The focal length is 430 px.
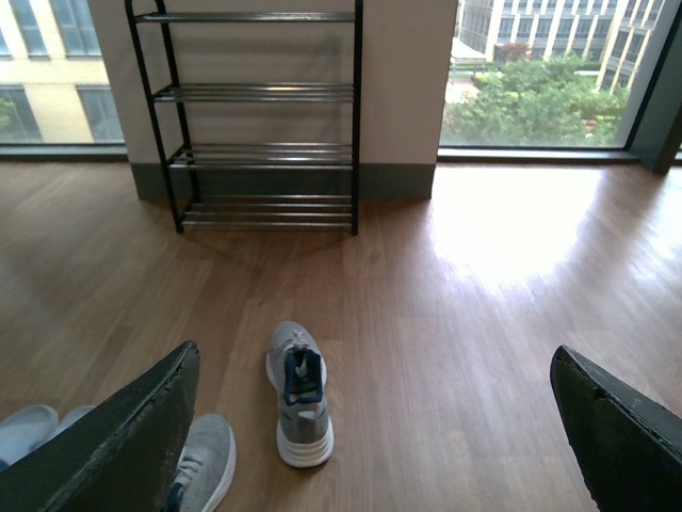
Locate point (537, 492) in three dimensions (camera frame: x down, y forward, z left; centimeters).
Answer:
(31.7, 57.6, -26.9)

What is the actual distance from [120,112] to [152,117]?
20.3 centimetres

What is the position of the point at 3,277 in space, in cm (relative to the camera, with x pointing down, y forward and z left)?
(3.9, 97.5, 78.3)

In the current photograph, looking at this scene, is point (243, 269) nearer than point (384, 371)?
No

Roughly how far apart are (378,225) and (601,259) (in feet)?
1.837

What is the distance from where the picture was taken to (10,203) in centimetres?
128.8

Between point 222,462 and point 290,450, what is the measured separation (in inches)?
3.55

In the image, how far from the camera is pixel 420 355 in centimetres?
77.5

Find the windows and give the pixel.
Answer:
(545, 76)

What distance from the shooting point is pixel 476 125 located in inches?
62.42

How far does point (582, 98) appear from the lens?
151.2 centimetres

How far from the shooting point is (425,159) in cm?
120.9

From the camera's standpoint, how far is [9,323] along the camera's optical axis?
0.845 meters

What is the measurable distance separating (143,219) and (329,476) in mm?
917

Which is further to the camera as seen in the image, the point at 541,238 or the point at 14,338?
the point at 541,238

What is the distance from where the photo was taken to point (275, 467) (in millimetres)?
607

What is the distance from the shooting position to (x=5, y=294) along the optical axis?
923 millimetres
